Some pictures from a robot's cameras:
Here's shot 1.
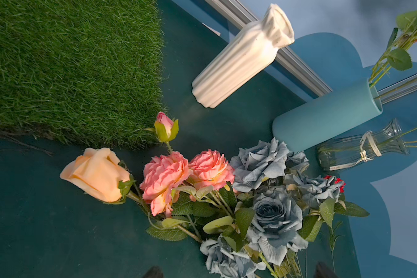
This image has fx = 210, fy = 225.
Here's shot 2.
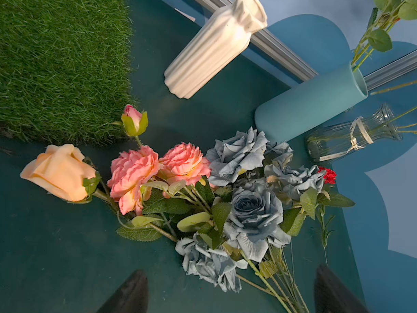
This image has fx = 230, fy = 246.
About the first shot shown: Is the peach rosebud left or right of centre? left
